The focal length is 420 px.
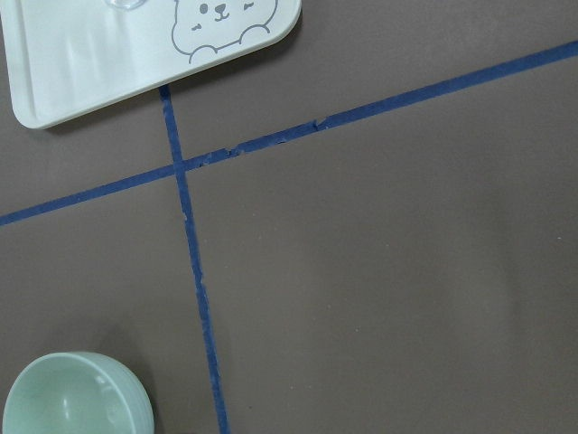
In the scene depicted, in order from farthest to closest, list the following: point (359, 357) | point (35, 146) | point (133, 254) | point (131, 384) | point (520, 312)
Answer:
point (35, 146) → point (133, 254) → point (131, 384) → point (359, 357) → point (520, 312)

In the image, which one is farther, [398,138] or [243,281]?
[243,281]

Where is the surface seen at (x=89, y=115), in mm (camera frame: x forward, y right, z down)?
(409, -196, -98)

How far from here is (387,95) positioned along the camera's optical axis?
0.322m

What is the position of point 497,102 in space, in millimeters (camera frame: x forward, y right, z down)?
(298, 148, -81)

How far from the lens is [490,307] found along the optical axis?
0.968 ft

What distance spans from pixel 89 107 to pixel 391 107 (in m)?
0.278

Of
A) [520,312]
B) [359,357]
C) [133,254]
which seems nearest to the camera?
[520,312]

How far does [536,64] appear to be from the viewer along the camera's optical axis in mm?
292

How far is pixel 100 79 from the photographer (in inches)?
15.84

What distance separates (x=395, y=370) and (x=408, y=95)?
0.207 meters

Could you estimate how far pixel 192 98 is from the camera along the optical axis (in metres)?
0.374

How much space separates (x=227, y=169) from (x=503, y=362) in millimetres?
258

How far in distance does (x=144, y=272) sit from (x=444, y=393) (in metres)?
0.270

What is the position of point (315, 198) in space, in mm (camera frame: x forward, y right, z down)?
(336, 21, -14)

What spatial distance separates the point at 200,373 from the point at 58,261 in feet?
0.606

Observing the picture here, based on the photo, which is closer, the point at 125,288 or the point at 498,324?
the point at 498,324

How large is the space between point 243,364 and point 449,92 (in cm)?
27.0

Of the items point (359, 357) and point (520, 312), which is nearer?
point (520, 312)

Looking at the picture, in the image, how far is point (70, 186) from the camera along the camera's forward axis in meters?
0.412

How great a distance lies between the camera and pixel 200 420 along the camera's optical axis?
35.9 cm

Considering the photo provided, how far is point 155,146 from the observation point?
1.260ft

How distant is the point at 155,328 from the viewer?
0.376 metres
